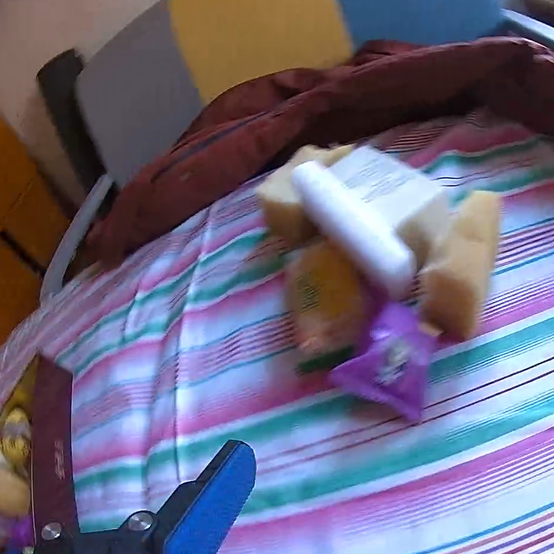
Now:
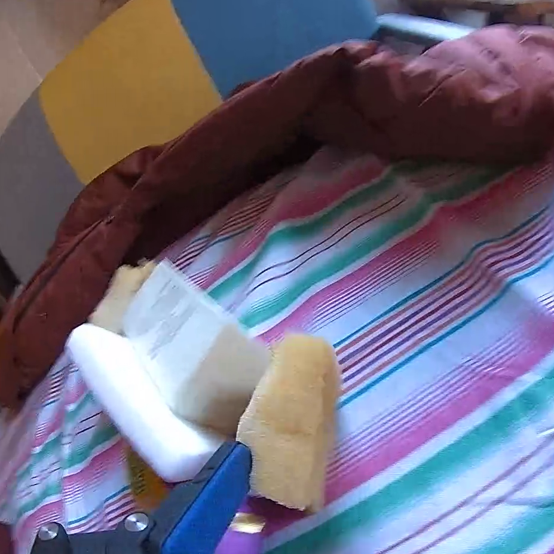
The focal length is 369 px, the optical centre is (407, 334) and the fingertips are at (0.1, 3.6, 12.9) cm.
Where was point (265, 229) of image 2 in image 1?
[436, 152]
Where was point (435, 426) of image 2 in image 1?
out of view
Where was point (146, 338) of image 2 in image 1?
[357, 190]
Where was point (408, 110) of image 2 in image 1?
out of view
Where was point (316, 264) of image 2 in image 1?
[478, 184]
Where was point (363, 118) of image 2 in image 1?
[531, 97]
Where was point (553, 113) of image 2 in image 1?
out of view
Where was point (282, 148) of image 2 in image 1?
[445, 100]
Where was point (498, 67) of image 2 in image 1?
out of view
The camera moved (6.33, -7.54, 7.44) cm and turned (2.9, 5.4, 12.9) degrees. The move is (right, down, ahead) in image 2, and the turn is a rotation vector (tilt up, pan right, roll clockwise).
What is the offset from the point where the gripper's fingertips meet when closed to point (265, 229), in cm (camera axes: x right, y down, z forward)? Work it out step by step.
In image 1: (436, 152)
Lens distortion: too large to triangulate
Depth ≈ 24.5 cm
Right of the camera ≈ -10.2 cm
Down from the camera ≈ -7.6 cm
From the fingertips = (right, down, depth) - fingertips = (-10.2, -7.6, 24.5) - (0.1, 3.6, 12.9) = (-10.3, -11.2, 11.6) cm
Is that point where the fingertips would close? no
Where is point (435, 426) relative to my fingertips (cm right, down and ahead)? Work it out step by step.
In image 1: out of view, so can't triangulate
Depth ≈ 16.2 cm
Right of the camera = (x - centre x) * depth / focal length = (435 - 407) * 16.2 / 369 = 1.2 cm
Down from the camera = (y - centre y) * depth / focal length = (426 - 334) * 16.2 / 369 = 4.0 cm
From the fingertips = (right, down, depth) - fingertips = (1.2, 4.0, 16.2) - (0.1, 3.6, 12.9) = (1.1, 0.4, 3.3) cm
Is that point where the fingertips would close? no
